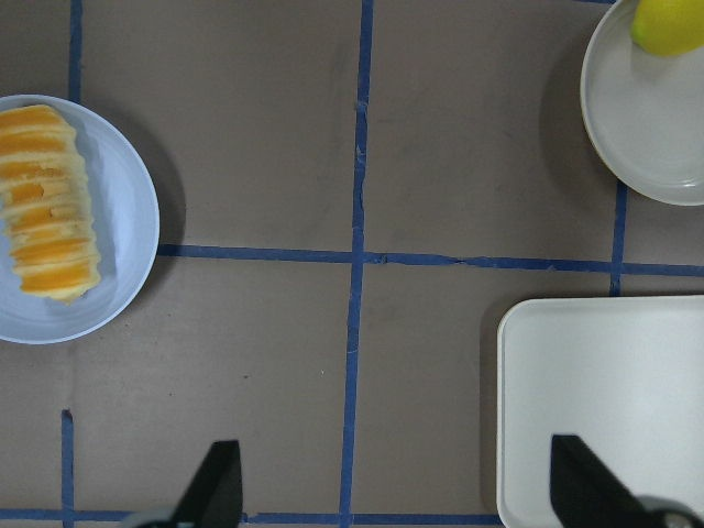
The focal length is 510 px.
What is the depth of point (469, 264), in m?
0.462
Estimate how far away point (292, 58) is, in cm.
43.8
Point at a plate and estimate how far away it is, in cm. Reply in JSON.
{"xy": [125, 208], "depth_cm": 43.5}
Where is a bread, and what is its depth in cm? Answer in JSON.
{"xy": [45, 197], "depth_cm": 39.1}
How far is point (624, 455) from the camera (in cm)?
47.9
